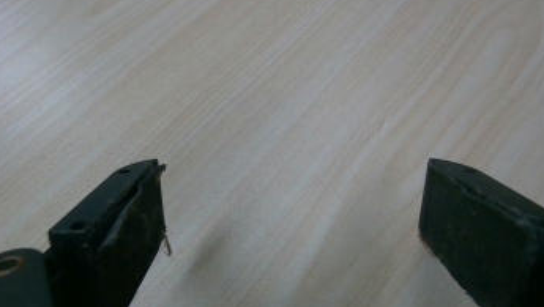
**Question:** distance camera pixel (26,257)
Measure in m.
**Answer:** That's 0.062 m.

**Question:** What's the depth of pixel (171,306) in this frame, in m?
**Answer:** Its depth is about 0.114 m.

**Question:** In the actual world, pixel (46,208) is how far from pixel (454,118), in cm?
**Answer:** The distance is about 16.7 cm.

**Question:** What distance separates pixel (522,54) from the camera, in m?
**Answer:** Roughly 0.151 m from the viewpoint.

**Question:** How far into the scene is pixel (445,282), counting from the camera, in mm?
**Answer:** 112 mm or so.

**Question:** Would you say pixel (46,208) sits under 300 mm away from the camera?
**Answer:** Yes.

